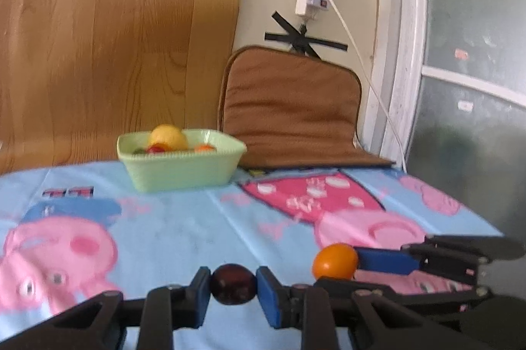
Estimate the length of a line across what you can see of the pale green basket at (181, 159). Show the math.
True size ≈ 15.7 cm
Edge pixels: (123, 164), (243, 154)
Size in the image = √((243 - 123)² + (164 - 154)²) = 120 px
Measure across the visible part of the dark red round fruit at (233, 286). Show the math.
True size ≈ 2.2 cm
Edge pixels: (233, 263), (233, 305)
Size in the image = 305 - 263 = 42 px
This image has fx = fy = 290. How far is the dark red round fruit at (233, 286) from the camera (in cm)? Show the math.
Depth = focal length · true size / size in the image = 290 · 2.2 / 42 = 15.2 cm
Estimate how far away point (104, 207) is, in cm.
31.3
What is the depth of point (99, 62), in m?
0.423
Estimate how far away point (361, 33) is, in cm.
60.1
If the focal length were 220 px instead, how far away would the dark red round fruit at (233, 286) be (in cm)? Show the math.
Depth = focal length · true size / size in the image = 220 · 2.2 / 42 = 11.5 cm
